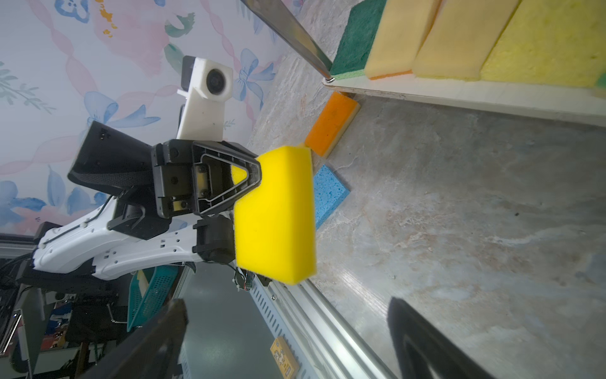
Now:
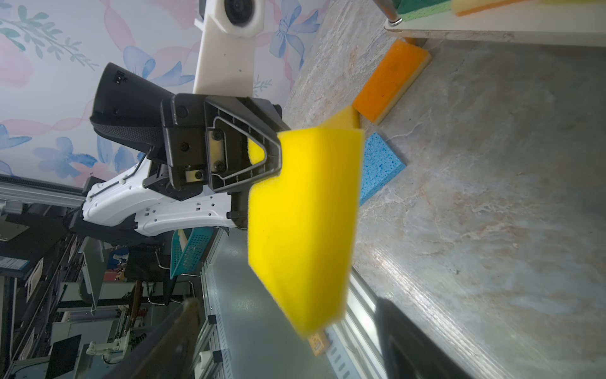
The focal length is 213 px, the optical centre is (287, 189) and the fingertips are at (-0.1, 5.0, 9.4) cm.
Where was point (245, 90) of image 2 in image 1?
[217, 137]
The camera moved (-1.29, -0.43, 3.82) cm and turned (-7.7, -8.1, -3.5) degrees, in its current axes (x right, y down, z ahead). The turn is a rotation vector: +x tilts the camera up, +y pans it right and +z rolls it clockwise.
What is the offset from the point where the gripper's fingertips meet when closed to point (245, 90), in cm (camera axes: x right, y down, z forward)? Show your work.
Match in image 1: (217, 137)
Lens distortion: small, but non-square pixels can throw off triangulation
Depth ≈ 18.0 cm
Right of the camera ≈ -3.5 cm
Down from the camera ≈ -7.8 cm
From the fingertips = (right, down, depth) - fingertips = (-3.5, -7.8, 18.0) - (-0.1, 5.0, 9.4) = (-3.4, -12.8, 8.6) cm
If I closed now, would that point be between the fingertips? no
